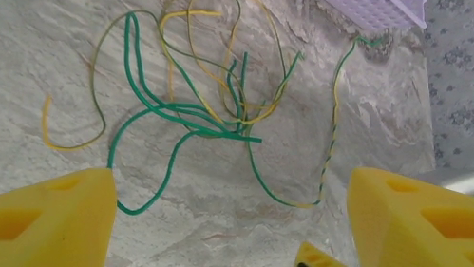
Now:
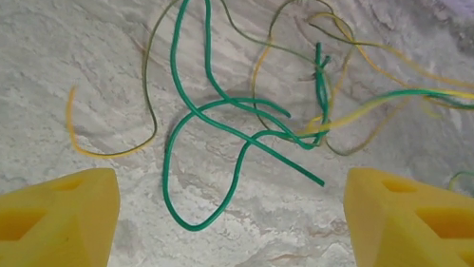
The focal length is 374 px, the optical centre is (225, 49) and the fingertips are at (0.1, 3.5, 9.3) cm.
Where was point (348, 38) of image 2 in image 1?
[267, 50]
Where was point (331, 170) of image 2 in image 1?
[255, 162]
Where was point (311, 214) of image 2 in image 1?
[238, 199]
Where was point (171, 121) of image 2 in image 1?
[114, 122]
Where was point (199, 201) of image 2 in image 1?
[139, 190]
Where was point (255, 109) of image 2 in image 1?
[188, 112]
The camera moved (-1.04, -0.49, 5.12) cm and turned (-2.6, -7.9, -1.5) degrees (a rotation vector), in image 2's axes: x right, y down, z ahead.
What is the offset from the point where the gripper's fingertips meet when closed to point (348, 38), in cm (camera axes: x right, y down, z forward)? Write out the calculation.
Same point in image 1: (267, 50)
Lens distortion: small
Without the rotation = (267, 50) rotated by (2.6, 7.9, 1.5) degrees = (321, 35)
Shift in x = 321 - 348 = -27 px
Pixels from centre = 321 - 225 = 96 px
Depth = (focal length * move right - pixels from centre * move ahead) / shift = (374 * (-1.04) - 96 * 5.12) / (-27) = (-388.96 - 491.52) / (-27) = -880.48 / (-27) = 32.6 cm
Right of the camera = (x - centre x) * depth / focal length = (348 - 225) * 32.6 / 374 = 10.7 cm
Down from the camera = (y - centre y) * depth / focal length = (38 - 49) * 32.6 / 374 = -1.0 cm
Offset = (right, down, depth) - fingertips = (10.7, -1.0, 32.6) - (0.1, 3.5, 9.3) = (10.6, -4.5, 23.3) cm
Between the fingers? no
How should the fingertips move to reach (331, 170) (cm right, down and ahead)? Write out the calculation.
Same point in image 1: (255, 162)
Lens distortion: small
Without the rotation = (255, 162) rotated by (2.6, 7.9, 1.5) degrees = (304, 147)
Shift in x = 304 - 331 = -27 px
Pixels from centre = 304 - 225 = 79 px
Depth = (focal length * move right - pixels from centre * move ahead) / shift = (374 * (-1.04) - 79 * 5.12) / (-27) = (-388.96 - 404.48) / (-27) = -793.44 / (-27) = 29.4 cm
Right of the camera = (x - centre x) * depth / focal length = (331 - 225) * 29.4 / 374 = 8.3 cm
Down from the camera = (y - centre y) * depth / focal length = (170 - 49) * 29.4 / 374 = 9.5 cm
Offset = (right, down, depth) - fingertips = (8.3, 9.5, 29.4) - (0.1, 3.5, 9.3) = (8.2, 6.0, 20.1) cm
Between the fingers? no
